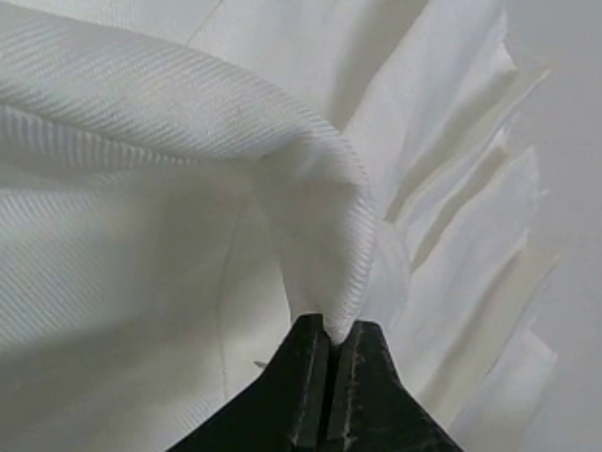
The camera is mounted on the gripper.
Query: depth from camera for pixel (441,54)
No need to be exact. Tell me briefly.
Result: Pixel (441,54) lies at roughly 0.28 meters from the camera.
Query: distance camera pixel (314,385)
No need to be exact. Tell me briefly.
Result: The range from the camera to pixel (314,385) is 0.11 meters.
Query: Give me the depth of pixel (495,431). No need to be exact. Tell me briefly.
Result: Along the camera's viewing axis, pixel (495,431) is 0.39 meters out.
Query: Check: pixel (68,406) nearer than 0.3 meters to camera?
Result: Yes
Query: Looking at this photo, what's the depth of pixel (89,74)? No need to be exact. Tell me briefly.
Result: The distance from the camera to pixel (89,74) is 0.16 meters.
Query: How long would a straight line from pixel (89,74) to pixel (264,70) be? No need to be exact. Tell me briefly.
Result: The actual distance between pixel (89,74) and pixel (264,70) is close to 0.07 meters.
